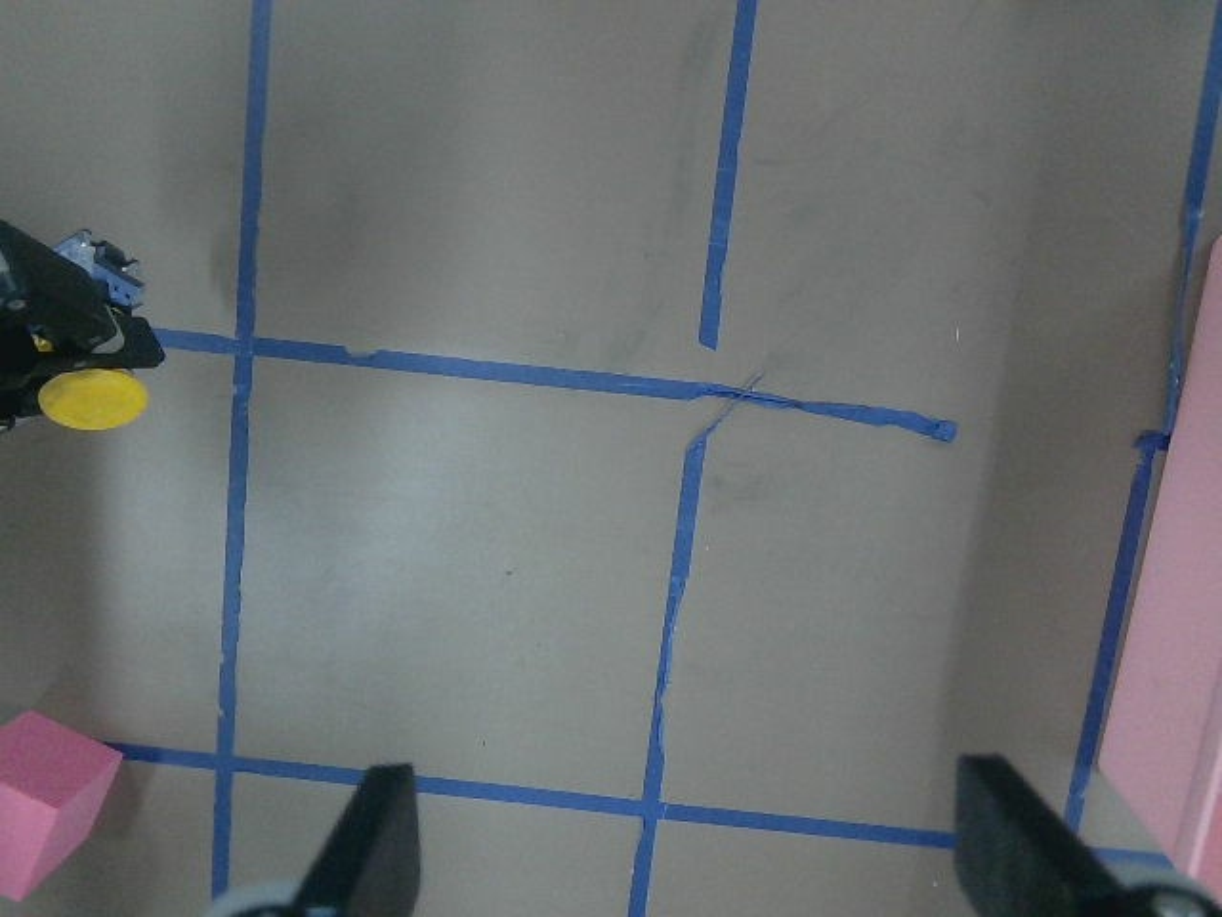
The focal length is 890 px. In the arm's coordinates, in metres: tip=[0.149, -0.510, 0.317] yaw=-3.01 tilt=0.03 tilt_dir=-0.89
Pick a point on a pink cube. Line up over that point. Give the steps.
Pink cube: at (58, 774)
Going straight down, the gripper lands at: (651, 521)
Gap right in the image: about -0.317 m
Gap up in the image: about -0.124 m
Image right, in the arm's axes = (cos(yaw), sin(yaw)) = (cos(-3.01), sin(-3.01)) = (-0.991, -0.131)
Image up, in the arm's axes = (-sin(yaw), cos(yaw)) = (0.131, -0.991)
Move = gap right * image right + gap up * image up = -0.317 * (-0.991, -0.131) + (-0.124) * (0.131, -0.991) = (0.298, 0.164) m
Goal = tip + move = (0.149, -0.510) + (0.298, 0.164) = (0.447, -0.346) m
Length of the move = sqrt(0.298^2 + 0.164^2) = 0.340 m
Lined up already (within 0.02 m)? 0.340 >= 0.02, so no
